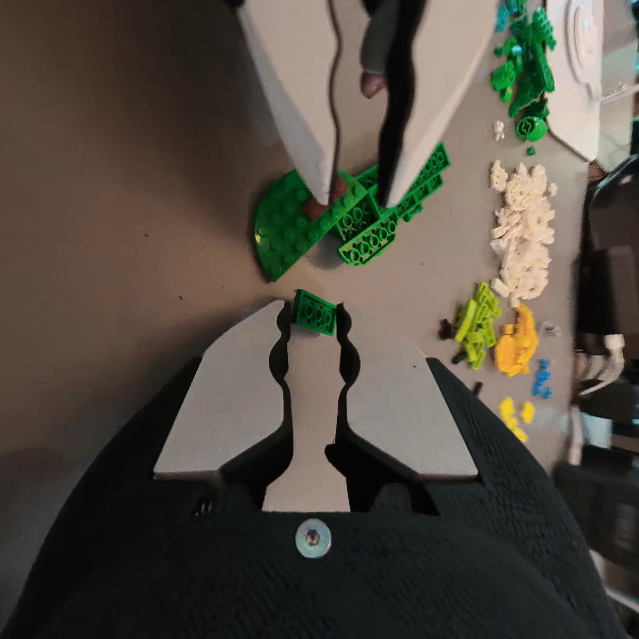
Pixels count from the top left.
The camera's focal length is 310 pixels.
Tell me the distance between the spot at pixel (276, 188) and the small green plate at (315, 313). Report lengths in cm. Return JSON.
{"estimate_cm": 5.9}
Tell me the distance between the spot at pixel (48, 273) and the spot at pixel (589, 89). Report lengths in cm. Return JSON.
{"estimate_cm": 55.4}
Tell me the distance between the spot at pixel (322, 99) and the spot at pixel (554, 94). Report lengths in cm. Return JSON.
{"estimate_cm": 37.1}
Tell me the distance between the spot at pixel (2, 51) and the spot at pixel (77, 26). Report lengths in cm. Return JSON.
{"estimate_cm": 2.5}
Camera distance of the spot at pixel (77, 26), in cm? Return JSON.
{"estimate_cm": 10.3}
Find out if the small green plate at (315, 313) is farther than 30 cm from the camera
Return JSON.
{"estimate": false}
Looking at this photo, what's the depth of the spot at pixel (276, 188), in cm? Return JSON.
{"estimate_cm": 13.8}
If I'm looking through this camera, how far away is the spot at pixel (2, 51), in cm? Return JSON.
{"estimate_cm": 9.2}
